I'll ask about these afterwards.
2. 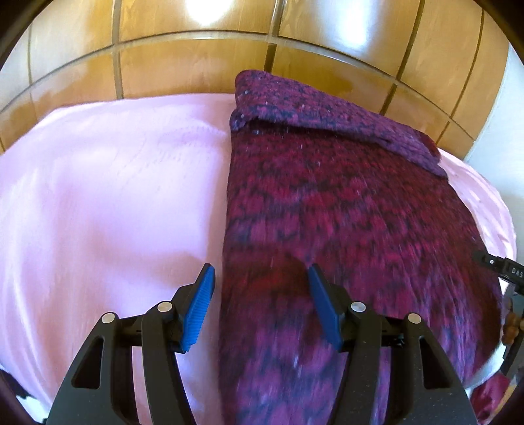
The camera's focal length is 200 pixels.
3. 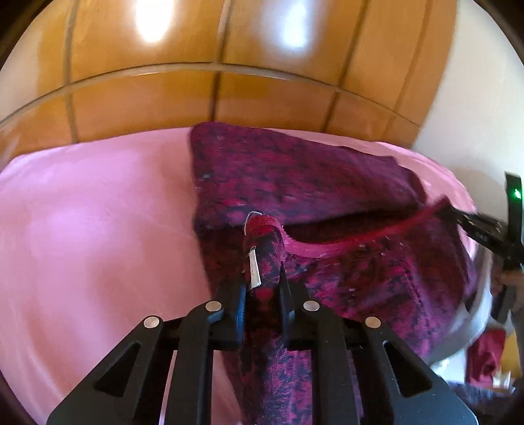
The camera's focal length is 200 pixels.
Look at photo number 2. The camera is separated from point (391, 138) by 241 mm.
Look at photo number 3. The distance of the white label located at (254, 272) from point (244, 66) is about 508 mm.
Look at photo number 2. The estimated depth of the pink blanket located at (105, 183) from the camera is 171 mm.
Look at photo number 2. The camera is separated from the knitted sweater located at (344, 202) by 161 mm.
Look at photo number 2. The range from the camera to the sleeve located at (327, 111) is 232 mm.
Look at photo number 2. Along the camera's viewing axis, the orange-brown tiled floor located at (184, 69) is 359 mm out.
